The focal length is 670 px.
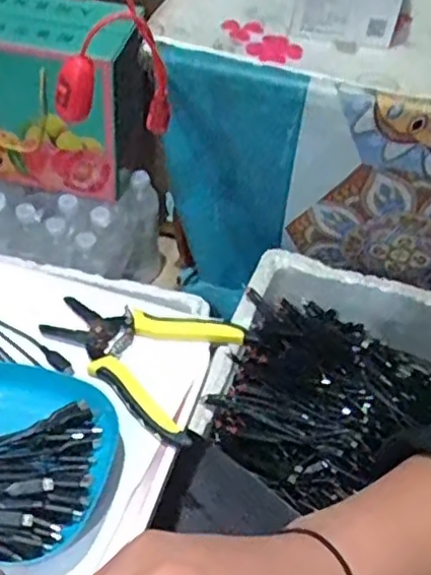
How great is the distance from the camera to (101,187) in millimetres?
1043

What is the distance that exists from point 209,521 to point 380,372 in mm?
356

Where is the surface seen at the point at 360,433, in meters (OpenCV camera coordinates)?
(0.160, 0.161, 0.741)

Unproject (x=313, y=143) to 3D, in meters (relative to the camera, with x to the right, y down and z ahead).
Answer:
(0.113, -0.165, 0.808)

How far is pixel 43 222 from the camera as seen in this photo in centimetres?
104.6

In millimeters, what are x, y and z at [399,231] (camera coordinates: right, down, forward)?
(232, -70, 880)

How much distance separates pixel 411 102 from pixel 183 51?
259 millimetres

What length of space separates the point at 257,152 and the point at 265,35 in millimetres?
131

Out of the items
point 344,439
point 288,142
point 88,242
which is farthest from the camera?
point 88,242

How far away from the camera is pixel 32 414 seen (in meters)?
0.458

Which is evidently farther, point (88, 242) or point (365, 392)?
point (88, 242)

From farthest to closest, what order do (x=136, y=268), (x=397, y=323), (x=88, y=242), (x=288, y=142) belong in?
(x=136, y=268) → (x=88, y=242) → (x=397, y=323) → (x=288, y=142)

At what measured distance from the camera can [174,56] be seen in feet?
2.614

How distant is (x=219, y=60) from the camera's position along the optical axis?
0.776 metres

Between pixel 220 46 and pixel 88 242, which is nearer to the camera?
pixel 220 46

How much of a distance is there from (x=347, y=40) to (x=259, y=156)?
16.0 centimetres

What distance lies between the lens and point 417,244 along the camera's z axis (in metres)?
0.883

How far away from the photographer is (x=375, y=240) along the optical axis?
902 mm

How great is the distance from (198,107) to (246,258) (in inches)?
8.96

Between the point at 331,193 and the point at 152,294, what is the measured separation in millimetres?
275

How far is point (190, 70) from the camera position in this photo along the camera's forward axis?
79.5 cm

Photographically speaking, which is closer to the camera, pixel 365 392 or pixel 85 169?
pixel 365 392

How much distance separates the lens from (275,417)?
0.735m
